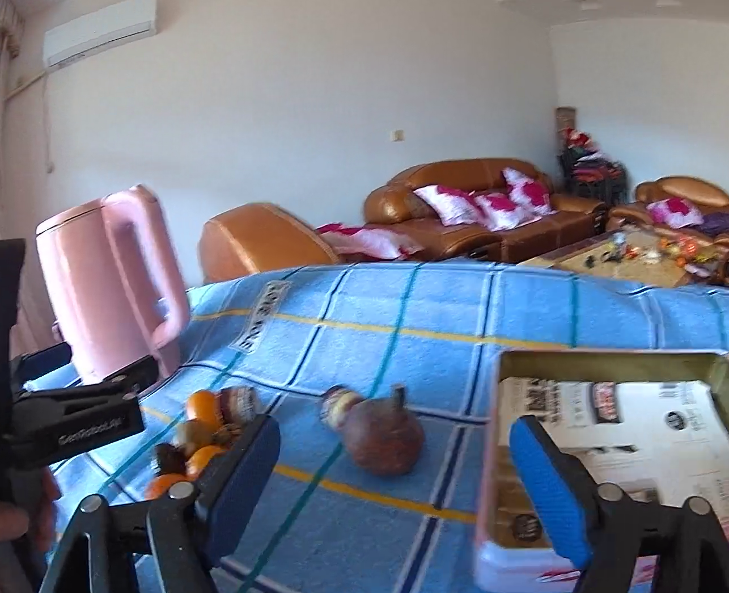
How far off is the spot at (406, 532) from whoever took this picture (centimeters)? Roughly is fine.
It's 16 cm away.
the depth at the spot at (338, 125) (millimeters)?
About 2335 mm.
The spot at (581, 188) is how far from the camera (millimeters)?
Approximately 3112 mm.
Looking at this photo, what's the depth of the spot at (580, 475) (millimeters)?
68 mm.
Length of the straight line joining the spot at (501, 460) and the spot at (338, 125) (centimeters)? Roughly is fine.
approx 255 cm
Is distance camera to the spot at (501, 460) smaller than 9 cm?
No
